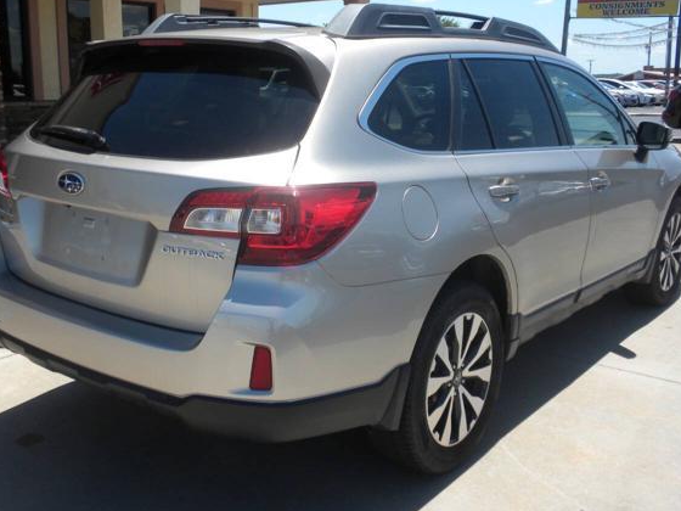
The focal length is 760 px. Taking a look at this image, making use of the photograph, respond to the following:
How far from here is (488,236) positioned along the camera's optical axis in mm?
3112

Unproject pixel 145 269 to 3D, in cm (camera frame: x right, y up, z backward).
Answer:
(-66, -5, -257)

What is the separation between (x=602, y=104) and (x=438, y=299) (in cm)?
230

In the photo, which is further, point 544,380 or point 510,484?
point 544,380

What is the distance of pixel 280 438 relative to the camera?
2477mm

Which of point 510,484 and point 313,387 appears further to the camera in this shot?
point 510,484

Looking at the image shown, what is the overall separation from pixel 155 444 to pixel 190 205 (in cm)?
141

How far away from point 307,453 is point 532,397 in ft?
4.30

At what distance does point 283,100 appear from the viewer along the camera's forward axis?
2.66 metres

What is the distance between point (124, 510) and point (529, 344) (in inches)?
110

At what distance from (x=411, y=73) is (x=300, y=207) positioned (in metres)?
0.98

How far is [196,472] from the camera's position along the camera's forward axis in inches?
124

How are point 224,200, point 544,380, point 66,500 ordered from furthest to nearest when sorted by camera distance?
point 544,380
point 66,500
point 224,200

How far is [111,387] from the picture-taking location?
8.65 ft

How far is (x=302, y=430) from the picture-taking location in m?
2.51

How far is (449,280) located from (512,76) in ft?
4.29

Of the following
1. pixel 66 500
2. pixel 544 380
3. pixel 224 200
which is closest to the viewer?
pixel 224 200

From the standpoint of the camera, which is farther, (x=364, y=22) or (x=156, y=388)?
(x=364, y=22)

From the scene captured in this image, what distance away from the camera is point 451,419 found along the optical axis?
3121mm

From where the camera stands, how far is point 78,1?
14415 millimetres

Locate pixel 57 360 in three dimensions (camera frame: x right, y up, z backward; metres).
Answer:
(-1.05, -0.39, -2.79)

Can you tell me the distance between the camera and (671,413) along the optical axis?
3.84m

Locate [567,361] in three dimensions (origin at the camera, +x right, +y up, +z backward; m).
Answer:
(1.33, -0.62, -4.49)
